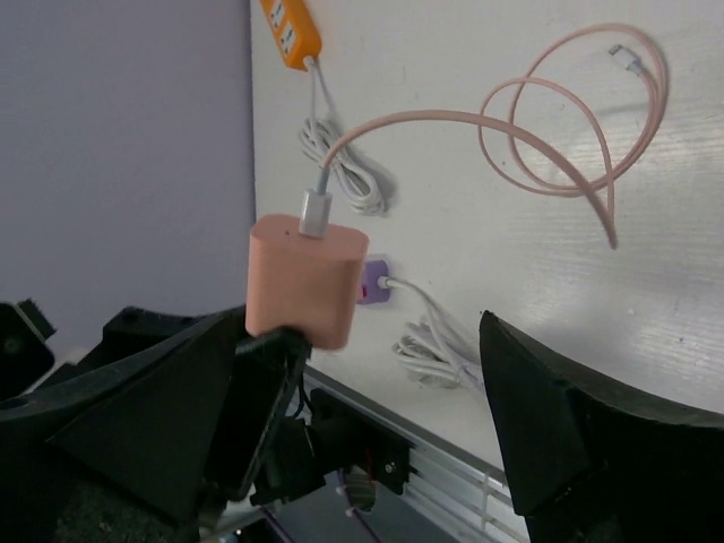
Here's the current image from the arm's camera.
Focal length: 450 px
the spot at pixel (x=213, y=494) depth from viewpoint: 185 millimetres
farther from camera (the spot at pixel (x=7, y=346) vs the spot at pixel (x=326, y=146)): the spot at pixel (x=326, y=146)
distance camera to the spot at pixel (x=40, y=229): 593 millimetres
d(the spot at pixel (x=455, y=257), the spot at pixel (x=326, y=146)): 219 millimetres
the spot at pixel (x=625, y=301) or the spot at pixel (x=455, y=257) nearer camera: the spot at pixel (x=625, y=301)
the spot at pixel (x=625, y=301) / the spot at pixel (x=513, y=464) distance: 253 millimetres
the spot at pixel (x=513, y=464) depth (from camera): 112 millimetres
